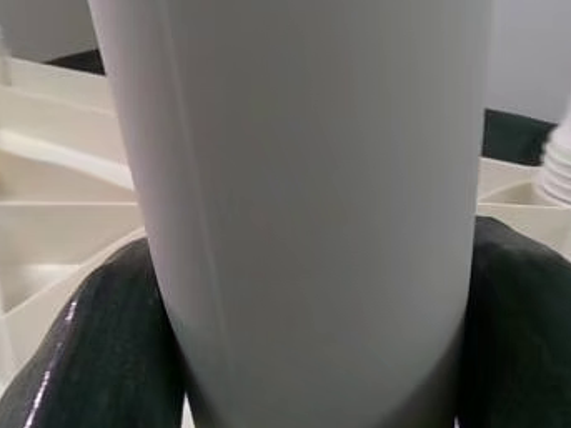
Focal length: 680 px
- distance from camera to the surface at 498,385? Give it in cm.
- 6.8 centimeters
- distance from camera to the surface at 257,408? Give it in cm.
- 6.9 centimeters
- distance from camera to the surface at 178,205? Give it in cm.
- 6.1 centimeters
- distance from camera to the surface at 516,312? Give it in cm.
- 6.6 centimeters
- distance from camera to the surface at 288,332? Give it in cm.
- 6.3 centimeters
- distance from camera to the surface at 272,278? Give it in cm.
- 6.1 centimeters
